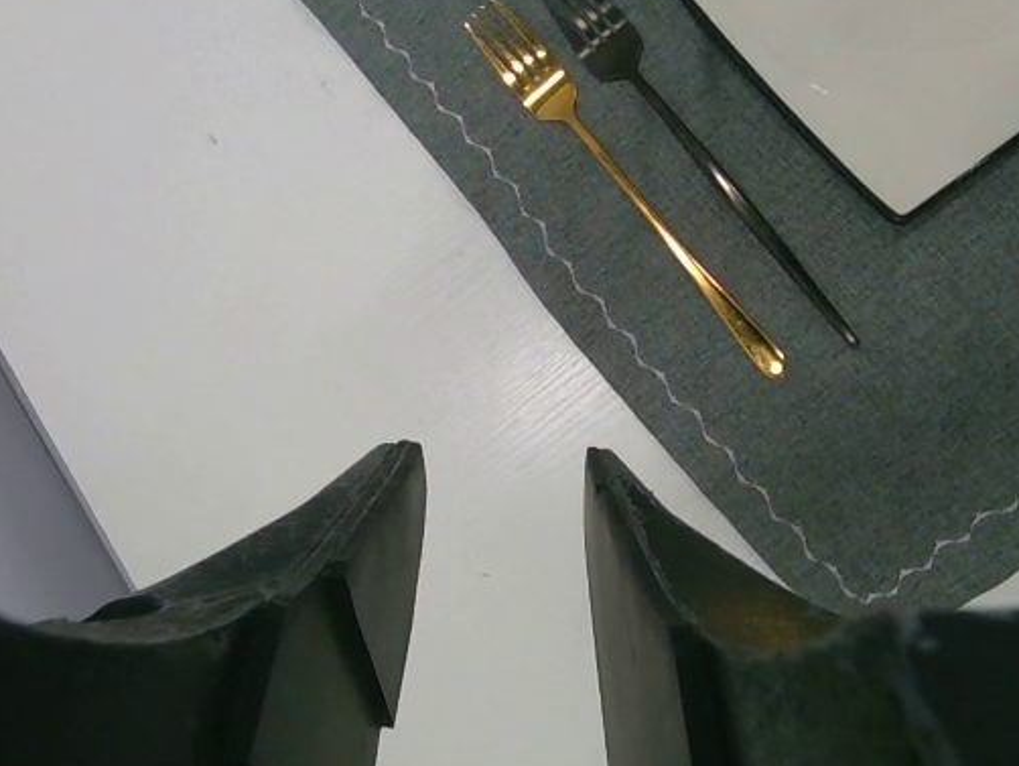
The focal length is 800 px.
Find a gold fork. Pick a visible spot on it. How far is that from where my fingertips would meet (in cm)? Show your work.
Where the fingertips would meet: pixel (499, 458), depth ≈ 15.0 cm
Gold fork: pixel (522, 59), depth ≈ 36.9 cm
Forward = object depth - fingertip depth = 36.9 - 15.0 = 21.9 cm
Right of the fingertips ≈ 0.4 cm
Down from the fingertips ≈ -16.1 cm
Distance = sqrt(forward^2 + right^2 + down^2) = sqrt(21.9^2 + 0.4^2 + (-16.1)^2) = 27.2 cm
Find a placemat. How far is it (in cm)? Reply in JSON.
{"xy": [902, 474], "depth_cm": 33.2}
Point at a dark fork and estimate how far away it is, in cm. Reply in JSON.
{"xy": [603, 37], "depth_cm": 35.7}
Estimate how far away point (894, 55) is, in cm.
31.6
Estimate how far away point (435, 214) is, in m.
0.391
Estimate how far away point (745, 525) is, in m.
0.351
